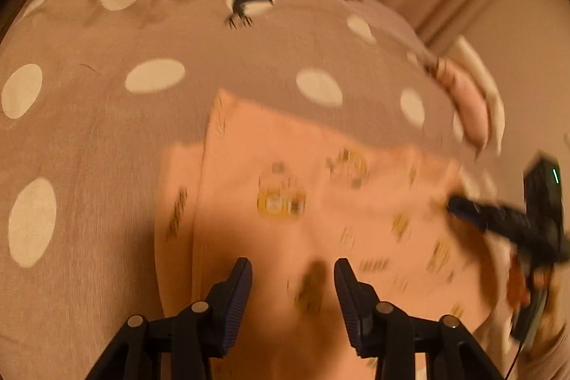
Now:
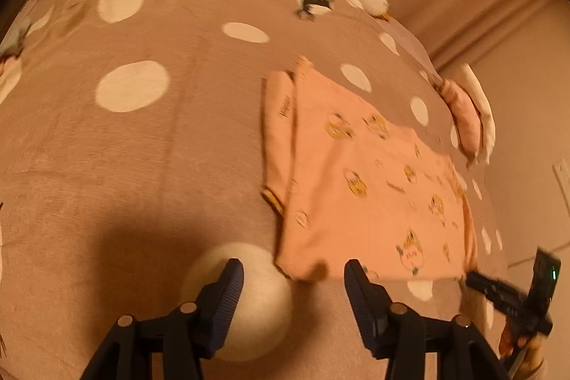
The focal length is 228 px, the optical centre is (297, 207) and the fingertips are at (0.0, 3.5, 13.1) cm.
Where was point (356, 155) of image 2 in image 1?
[306, 240]
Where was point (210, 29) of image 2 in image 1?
[110, 88]
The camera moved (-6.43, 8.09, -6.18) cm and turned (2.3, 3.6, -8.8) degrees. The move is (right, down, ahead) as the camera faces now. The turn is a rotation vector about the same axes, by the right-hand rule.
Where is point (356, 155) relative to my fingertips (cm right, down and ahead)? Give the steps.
Match in image 1: (306, 240)
Lens distortion: small
Without the rotation = (306, 240) rotated by (-2.3, -3.6, 8.8) degrees = (286, 249)
Disparity in y = 249 - 155 = 94 px
Pixels from centre = 249 - 207 = 42 px
Depth = (focal length × move down - pixels from centre × move ahead) / disparity = (228 × 8.09 - 42 × (-6.18)) / 94 = (1844.52 - (-259.56)) / 94 = 2104.08 / 94 = 22.4 cm
Right of the camera ≈ 6.0 cm
Down from the camera ≈ -5.3 cm
Offset = (right, down, depth) - fingertips = (6.0, -5.3, 22.4) - (0.0, 3.5, 13.1) = (6.0, -8.8, 9.3) cm
If I closed now, would that point be between the fingertips? no
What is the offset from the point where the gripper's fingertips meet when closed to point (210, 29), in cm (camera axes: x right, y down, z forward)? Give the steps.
Match in image 1: (110, 88)
Lens distortion: too large to triangulate
Depth by eye ≈ 19.1 cm
Right of the camera ≈ -10.1 cm
Down from the camera ≈ -20.6 cm
Offset = (right, down, depth) - fingertips = (-10.1, -20.6, 19.1) - (0.0, 3.5, 13.1) = (-10.1, -24.1, 6.0) cm
If I closed now, would that point be between the fingertips? no
